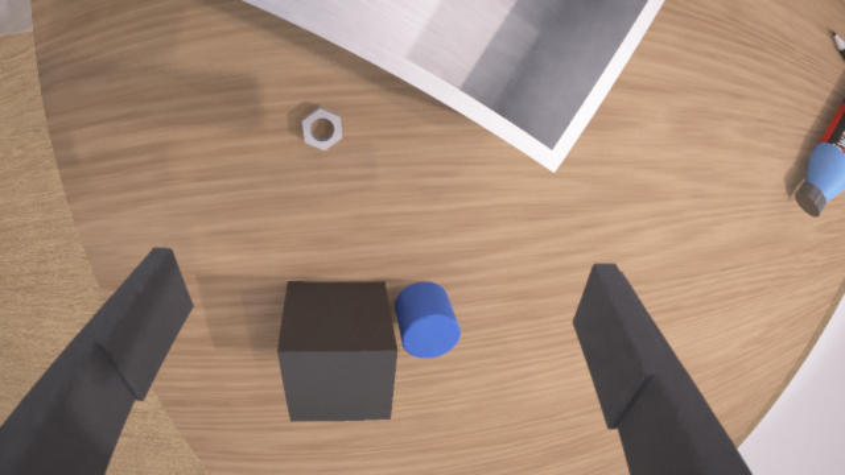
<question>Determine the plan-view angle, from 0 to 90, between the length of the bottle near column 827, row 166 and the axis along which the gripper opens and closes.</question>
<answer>52°.</answer>
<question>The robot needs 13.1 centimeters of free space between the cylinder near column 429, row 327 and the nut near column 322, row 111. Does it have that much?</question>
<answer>No.</answer>
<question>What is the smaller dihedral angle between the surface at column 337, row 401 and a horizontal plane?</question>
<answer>0°.</answer>
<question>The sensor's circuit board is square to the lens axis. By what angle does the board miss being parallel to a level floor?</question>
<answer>31°.</answer>
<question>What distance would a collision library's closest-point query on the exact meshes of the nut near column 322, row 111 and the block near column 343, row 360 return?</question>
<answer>7.4 centimeters.</answer>
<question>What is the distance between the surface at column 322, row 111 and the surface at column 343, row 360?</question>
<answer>10.7 centimeters.</answer>
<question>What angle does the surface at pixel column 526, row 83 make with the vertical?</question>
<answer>0°.</answer>
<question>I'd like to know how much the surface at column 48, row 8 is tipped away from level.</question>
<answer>0°.</answer>
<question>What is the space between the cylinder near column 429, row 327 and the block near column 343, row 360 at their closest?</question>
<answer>0.6 centimeters.</answer>
